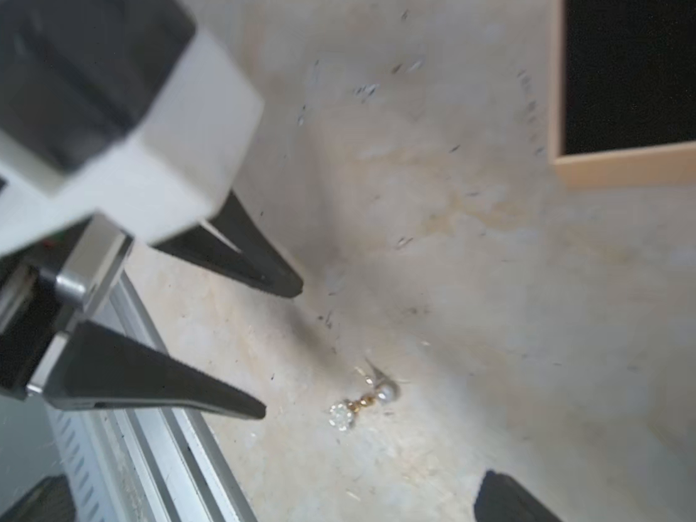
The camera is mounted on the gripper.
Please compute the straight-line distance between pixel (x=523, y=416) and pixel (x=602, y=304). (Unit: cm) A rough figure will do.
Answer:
Best guess: 5 centimetres.
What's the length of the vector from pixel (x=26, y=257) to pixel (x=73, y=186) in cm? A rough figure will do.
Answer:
Estimated: 5 centimetres.
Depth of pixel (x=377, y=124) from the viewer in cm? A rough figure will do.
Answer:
I'd say 21 centimetres.
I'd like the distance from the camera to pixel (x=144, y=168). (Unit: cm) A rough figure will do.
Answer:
It's 7 centimetres away.
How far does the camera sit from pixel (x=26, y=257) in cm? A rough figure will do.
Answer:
It's 11 centimetres away.
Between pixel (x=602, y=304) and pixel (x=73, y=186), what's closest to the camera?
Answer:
Pixel (x=73, y=186) is in front.
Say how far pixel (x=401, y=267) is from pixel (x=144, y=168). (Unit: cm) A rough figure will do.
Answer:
Just about 14 centimetres.
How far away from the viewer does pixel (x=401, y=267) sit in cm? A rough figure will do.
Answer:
The camera is 20 centimetres from pixel (x=401, y=267).
